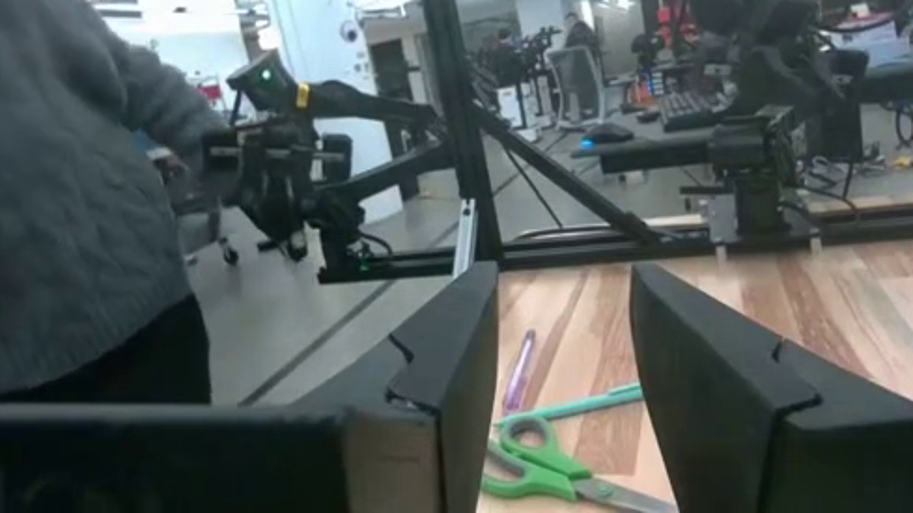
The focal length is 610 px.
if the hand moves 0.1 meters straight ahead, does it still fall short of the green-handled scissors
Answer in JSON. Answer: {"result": true}
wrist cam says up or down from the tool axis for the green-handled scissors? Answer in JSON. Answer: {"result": "down"}
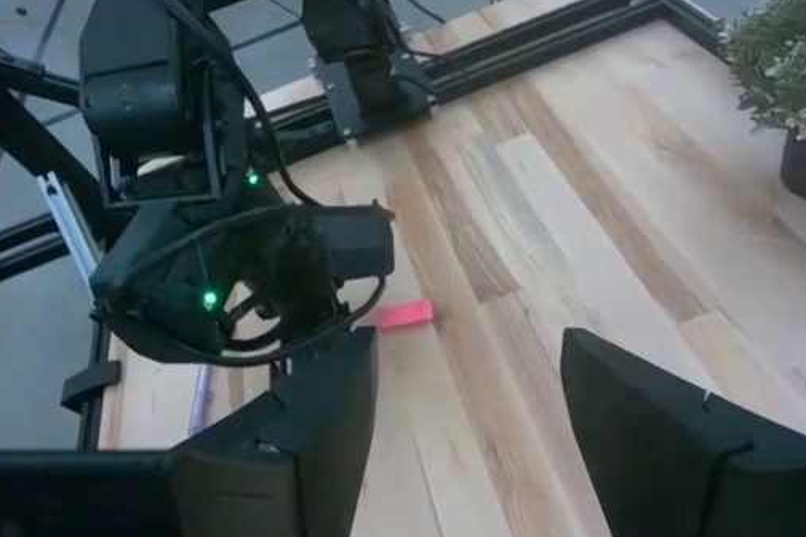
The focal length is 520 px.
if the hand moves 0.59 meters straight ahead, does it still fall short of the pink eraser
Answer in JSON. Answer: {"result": false}
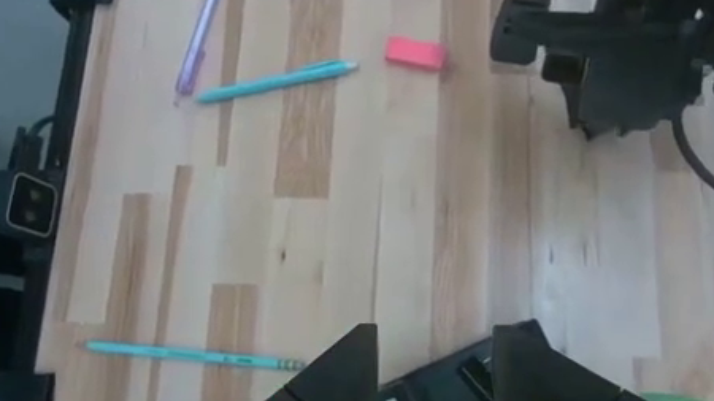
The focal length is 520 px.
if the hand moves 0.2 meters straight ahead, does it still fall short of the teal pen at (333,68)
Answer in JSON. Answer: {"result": true}
